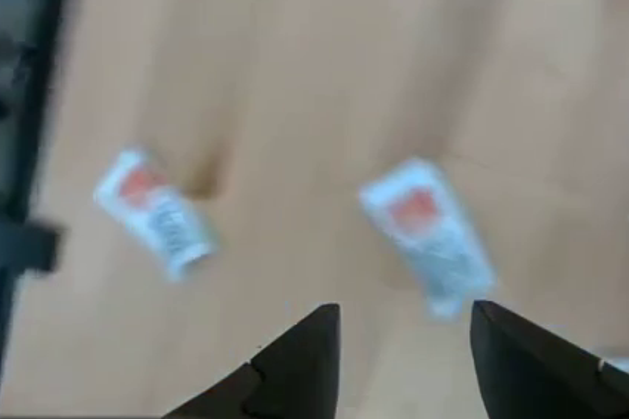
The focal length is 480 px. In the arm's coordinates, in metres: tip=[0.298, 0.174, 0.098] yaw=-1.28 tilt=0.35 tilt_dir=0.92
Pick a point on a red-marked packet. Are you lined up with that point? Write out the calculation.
Red-marked packet: pixel (428, 236)
Where the gripper would land: (430, 264)
Error right in the picture ≈ -0.001 m
Error up in the picture ≈ 0.012 m
Picture right, in the arm's axes = (cos(yaw), sin(yaw)) = (cos(-1.28), sin(-1.28)) = (0.287, -0.958)
Picture up, in the arm's axes = (-sin(yaw), cos(yaw)) = (0.958, 0.287)
Move = error right * picture right + error up * picture up = -0.001 * (0.287, -0.958) + 0.012 * (0.958, 0.287) = (0.011, 0.004) m
Target = tip + move = (0.298, 0.174) + (0.011, 0.004) = (0.309, 0.178) m
Length of the move = sqrt(0.011^2 + 0.004^2) = 0.012 m
Lined up (within 0.02 m)? 0.012 < 0.02, so yes
